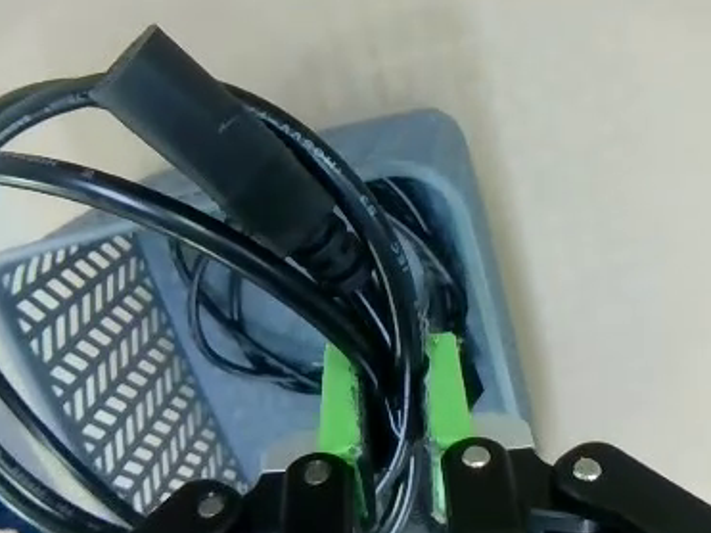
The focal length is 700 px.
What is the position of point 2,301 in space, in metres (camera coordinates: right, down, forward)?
(-0.166, 0.019, 0.299)

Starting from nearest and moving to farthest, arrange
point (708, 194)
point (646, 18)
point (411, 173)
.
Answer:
point (411, 173), point (646, 18), point (708, 194)

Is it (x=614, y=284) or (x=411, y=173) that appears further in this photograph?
(x=614, y=284)

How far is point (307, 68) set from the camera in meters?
0.345

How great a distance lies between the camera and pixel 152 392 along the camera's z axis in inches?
15.74

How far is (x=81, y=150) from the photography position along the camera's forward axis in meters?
0.392

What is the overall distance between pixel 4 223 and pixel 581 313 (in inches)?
14.62

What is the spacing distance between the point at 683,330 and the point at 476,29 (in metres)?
0.207

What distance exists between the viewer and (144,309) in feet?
1.332

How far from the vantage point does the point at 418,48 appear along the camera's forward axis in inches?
12.97

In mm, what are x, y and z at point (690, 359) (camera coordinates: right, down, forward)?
(196, 58, 376)

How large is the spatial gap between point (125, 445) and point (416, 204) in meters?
0.207

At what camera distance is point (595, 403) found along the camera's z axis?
1.315ft

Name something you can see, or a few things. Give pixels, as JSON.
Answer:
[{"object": "cord", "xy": [211, 123]}]

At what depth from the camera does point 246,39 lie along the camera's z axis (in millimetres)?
344

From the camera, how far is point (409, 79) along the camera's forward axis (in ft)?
1.107

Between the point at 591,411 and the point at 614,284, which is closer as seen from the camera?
the point at 614,284

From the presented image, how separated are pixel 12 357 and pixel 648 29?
0.346 metres
